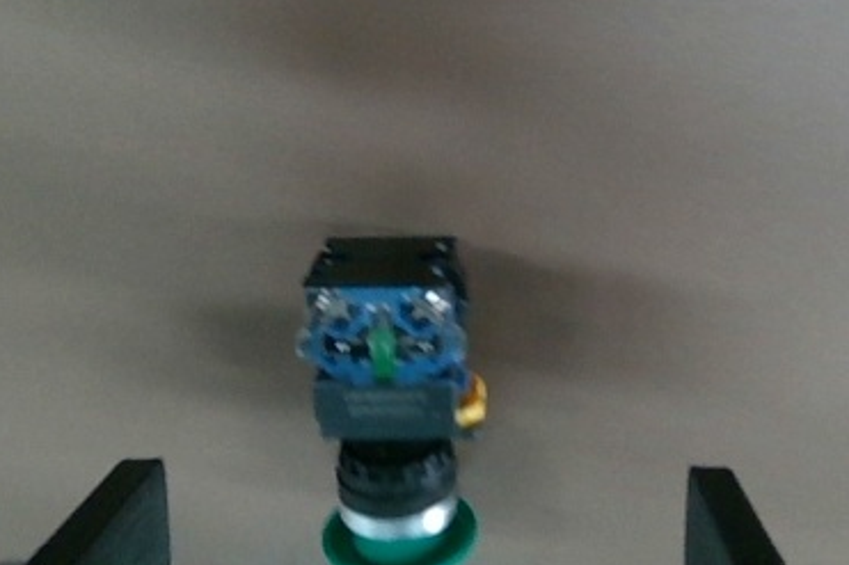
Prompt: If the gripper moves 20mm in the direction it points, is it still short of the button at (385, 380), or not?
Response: Yes.

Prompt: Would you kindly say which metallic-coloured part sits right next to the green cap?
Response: A silver ring

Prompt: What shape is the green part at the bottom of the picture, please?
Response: Round, like a disc

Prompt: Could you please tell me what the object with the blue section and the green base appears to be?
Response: It appears to be an industrial push button switch with a contact block attached.

